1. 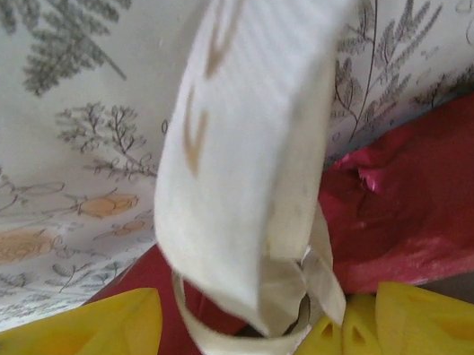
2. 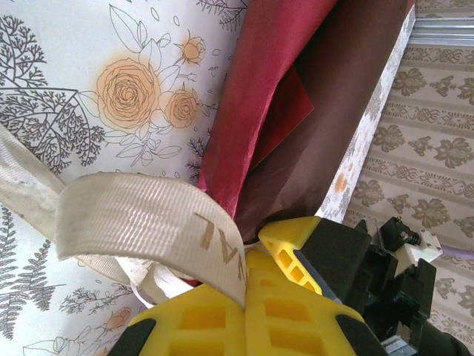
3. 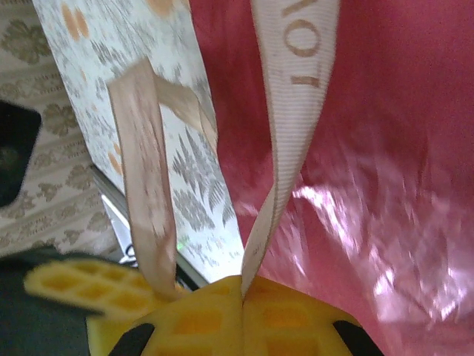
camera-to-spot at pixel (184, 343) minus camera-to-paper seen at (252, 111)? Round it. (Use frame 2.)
-11 centimeters
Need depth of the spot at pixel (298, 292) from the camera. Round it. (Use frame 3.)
8 centimeters
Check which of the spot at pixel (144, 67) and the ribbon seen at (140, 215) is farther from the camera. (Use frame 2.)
The spot at pixel (144, 67)
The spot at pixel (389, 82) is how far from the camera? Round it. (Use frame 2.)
63 centimeters
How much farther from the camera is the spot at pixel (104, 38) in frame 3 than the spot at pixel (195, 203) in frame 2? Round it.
21 centimeters
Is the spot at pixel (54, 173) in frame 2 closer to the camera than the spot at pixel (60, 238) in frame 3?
Yes
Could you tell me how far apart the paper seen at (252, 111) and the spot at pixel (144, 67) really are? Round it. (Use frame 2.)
7 centimeters
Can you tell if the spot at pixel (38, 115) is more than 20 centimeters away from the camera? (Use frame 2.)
No
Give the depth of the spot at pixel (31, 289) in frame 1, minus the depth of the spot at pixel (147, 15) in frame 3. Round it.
-4 centimeters
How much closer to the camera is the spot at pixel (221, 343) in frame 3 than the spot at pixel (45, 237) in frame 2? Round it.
10 centimeters
